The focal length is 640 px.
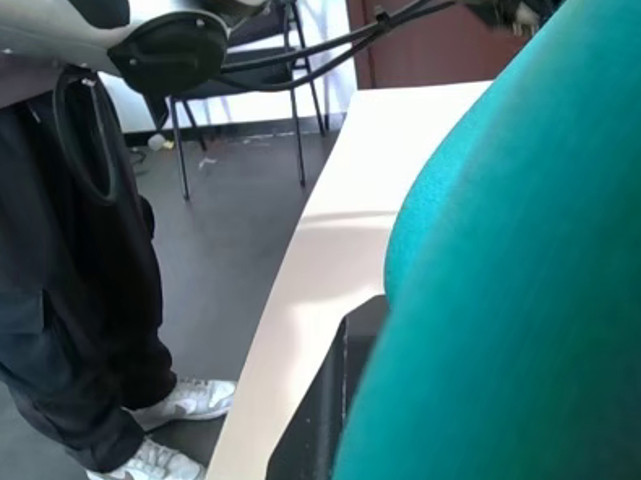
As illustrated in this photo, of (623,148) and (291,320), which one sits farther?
(291,320)

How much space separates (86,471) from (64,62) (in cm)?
88.3

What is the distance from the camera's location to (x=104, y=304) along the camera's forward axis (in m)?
0.94

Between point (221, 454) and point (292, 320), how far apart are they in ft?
0.32

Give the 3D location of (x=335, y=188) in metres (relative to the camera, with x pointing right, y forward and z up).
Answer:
(0.013, 0.533, 0.042)

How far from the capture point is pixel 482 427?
0.160 ft

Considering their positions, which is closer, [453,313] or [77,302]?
[453,313]

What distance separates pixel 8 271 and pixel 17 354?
128 millimetres

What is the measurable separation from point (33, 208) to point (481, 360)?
84.6 cm

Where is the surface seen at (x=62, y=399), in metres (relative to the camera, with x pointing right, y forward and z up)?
(-0.367, 0.932, -0.229)

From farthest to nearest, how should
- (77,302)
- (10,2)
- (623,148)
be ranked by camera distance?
(77,302), (10,2), (623,148)

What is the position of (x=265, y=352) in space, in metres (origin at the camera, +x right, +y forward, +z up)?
(-0.031, 0.369, -0.065)

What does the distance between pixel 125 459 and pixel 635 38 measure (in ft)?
3.62

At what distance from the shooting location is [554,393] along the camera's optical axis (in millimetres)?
49

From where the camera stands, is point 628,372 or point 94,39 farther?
point 94,39

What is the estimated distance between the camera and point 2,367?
2.932ft

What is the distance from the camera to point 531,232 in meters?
0.05

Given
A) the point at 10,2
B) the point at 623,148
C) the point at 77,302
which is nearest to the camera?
the point at 623,148

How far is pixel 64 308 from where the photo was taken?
0.87 m

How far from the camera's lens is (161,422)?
114.8cm

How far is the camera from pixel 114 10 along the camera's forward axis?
1.043 ft

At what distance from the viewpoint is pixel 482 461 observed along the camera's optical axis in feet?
0.16

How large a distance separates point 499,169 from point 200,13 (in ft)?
1.03
